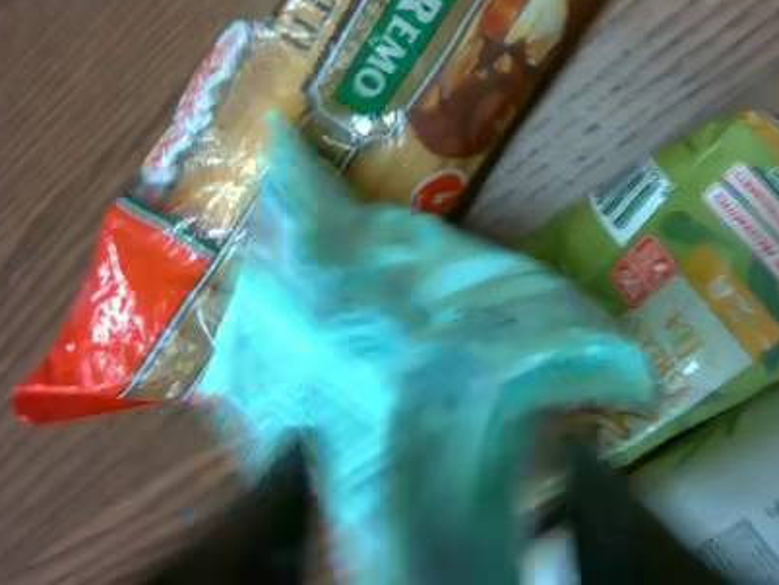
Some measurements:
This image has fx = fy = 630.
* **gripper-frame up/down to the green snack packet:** up 0.5 in
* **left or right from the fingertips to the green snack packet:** right
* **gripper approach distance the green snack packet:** 1.9 in
